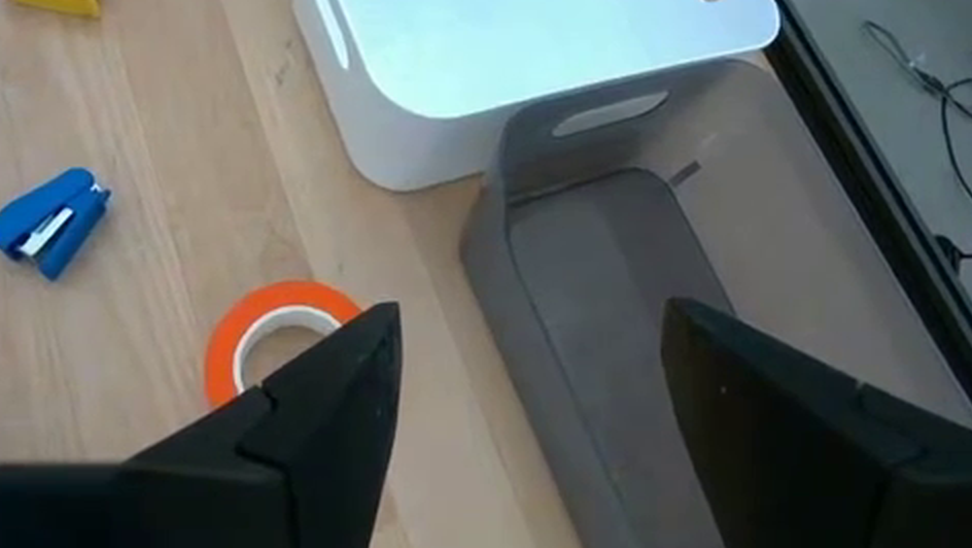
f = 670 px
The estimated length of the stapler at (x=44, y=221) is 39 millimeters.
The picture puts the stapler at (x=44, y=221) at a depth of 237 millimeters.
